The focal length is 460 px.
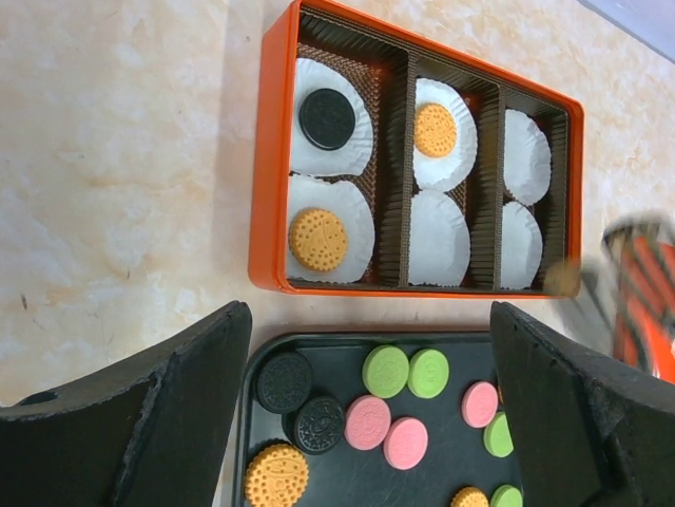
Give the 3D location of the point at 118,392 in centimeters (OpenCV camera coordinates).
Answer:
(-3.7, 2.3, 7.9)

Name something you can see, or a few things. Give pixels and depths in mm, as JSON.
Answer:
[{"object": "small flat round cookies", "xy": [386, 371], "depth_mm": 387}, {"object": "shallow black plastic tray", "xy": [334, 340], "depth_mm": 362}, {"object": "orange rectangular box", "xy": [269, 158], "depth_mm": 315}]

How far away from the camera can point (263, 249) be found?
1.024 ft

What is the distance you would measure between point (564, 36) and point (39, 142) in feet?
1.805

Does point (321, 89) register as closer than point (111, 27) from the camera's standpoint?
No

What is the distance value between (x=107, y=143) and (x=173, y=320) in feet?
0.399

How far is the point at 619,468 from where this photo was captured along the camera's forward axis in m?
0.070

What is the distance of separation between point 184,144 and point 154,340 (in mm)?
134

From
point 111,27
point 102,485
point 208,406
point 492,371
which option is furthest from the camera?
point 492,371

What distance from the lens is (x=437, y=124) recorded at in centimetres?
40.8

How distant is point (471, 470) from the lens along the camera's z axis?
0.444 m

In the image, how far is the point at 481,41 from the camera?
46.0 centimetres

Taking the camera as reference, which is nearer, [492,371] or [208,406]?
[208,406]

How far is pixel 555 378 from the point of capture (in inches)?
3.71

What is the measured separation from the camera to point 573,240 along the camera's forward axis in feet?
1.463

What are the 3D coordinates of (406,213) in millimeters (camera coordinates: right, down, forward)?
(54, -31, 353)

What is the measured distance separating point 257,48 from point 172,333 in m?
0.216

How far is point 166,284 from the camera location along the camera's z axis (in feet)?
1.027
